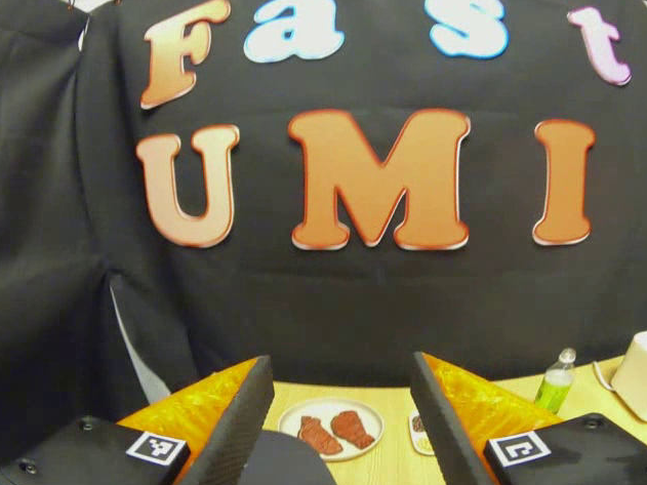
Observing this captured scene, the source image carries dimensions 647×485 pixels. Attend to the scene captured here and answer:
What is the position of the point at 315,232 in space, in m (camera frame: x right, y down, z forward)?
(-0.017, -0.024, 0.684)

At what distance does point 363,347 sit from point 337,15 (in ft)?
2.87

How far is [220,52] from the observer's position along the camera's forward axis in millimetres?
670

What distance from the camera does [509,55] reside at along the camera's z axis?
0.50 m

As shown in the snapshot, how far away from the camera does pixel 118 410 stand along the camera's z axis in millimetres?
892

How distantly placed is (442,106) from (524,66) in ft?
0.74

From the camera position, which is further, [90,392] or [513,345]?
[90,392]

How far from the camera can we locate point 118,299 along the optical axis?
965mm

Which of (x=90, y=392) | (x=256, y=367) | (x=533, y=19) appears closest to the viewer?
(x=256, y=367)

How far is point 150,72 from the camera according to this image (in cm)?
73.3

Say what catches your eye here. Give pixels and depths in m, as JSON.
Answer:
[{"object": "green bottle", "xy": [556, 384], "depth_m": 0.429}]

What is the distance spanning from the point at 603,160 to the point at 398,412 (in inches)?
29.27

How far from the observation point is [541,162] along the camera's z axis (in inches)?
20.61

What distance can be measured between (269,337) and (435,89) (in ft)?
2.46

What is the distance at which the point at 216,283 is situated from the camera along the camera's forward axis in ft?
2.62

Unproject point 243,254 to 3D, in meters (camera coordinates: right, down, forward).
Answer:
(-0.189, 0.034, 0.757)

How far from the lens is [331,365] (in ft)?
2.48

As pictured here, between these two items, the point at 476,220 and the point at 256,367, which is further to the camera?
the point at 476,220
